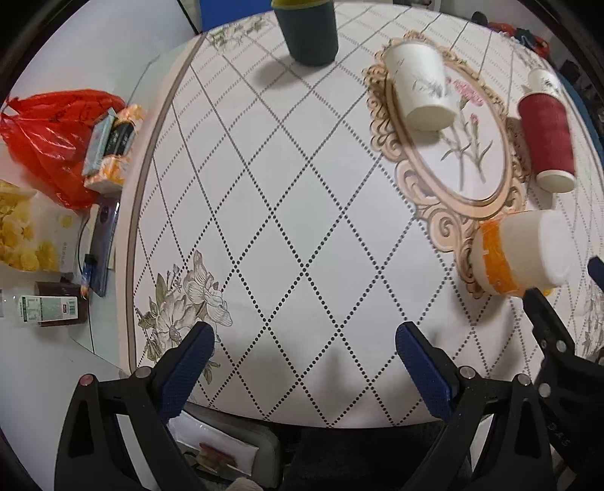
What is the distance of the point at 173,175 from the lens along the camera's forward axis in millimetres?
256

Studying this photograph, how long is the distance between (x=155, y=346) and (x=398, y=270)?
30.1 cm

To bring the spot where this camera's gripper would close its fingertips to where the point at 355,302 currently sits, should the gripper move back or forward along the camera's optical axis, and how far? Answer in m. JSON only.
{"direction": "forward", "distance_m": 0.071}

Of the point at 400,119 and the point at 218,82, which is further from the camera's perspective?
the point at 218,82

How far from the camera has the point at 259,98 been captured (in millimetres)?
243

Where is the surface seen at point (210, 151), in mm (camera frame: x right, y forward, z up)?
(-114, 247, 129)

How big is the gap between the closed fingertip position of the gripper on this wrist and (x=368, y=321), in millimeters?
93

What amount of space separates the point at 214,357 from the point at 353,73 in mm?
378

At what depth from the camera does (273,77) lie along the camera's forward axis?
0.796ft

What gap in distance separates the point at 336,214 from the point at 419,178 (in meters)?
0.09

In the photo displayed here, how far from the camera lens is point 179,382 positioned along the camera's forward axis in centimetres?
7.0

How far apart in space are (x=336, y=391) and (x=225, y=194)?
23.4 centimetres

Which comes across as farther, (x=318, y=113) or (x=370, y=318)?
(x=318, y=113)

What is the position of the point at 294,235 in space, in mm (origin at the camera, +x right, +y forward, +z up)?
(-8, 218, 20)

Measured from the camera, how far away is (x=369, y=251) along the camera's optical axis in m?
0.20

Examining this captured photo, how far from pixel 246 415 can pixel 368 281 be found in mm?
198

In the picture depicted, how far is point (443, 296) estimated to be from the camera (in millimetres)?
186

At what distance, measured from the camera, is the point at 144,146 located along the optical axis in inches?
10.76

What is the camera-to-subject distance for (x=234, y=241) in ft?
0.75

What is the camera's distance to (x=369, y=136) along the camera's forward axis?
0.21 metres

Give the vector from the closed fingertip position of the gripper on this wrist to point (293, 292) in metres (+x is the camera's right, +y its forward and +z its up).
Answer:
(-0.009, 0.083, 0.001)

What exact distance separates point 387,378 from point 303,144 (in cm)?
25.0

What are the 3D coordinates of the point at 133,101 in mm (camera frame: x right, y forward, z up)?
(-374, 317, 342)

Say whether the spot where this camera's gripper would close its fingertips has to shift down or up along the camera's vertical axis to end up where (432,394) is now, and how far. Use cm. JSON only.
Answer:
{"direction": "down", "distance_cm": 1.9}

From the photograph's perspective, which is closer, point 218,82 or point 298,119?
point 298,119
